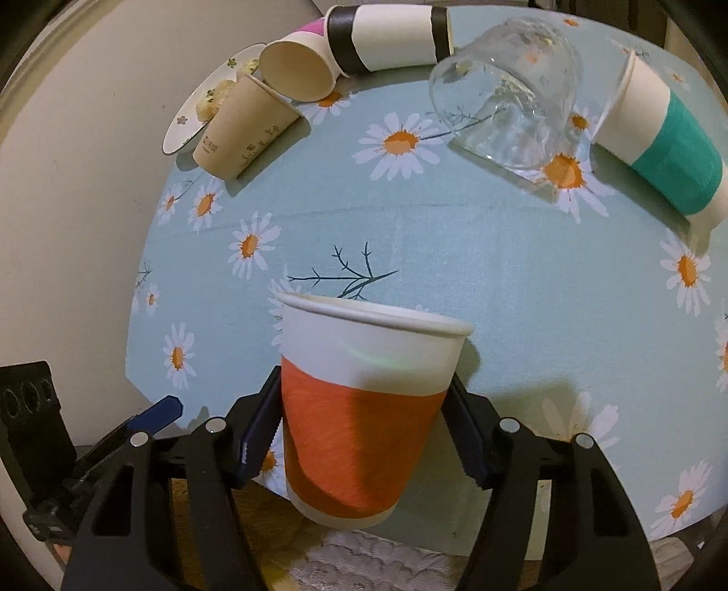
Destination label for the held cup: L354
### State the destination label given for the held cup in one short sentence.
The destination label for the held cup is L354.

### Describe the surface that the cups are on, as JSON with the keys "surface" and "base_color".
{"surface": "table with a floral covering", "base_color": "light blue"}

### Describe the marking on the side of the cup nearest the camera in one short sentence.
It has a wide orange band around its lower part, with white above.

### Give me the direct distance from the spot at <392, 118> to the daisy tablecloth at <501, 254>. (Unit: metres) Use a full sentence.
The Euclidean distance from the spot at <392, 118> to the daisy tablecloth at <501, 254> measures 0.125 m.

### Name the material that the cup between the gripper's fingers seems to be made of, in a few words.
Paper or thin card

